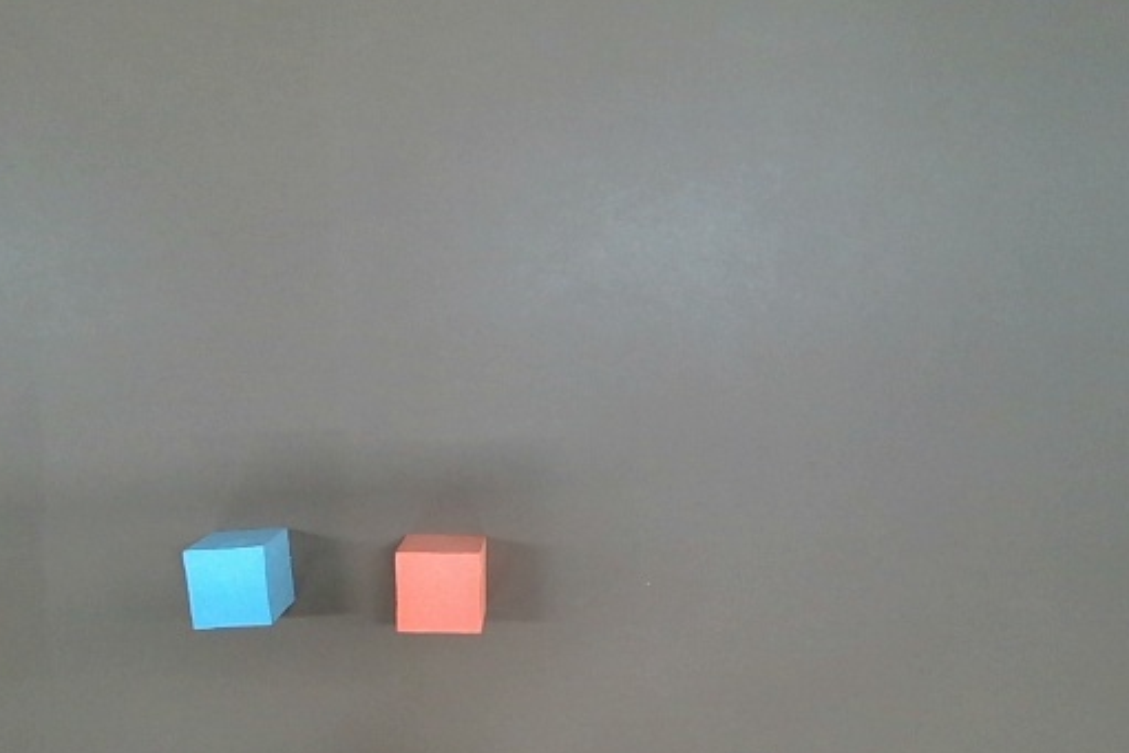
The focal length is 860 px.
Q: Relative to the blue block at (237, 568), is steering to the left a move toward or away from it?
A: Toward.
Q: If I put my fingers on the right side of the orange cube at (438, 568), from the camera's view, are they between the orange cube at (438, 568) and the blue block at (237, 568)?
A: No.
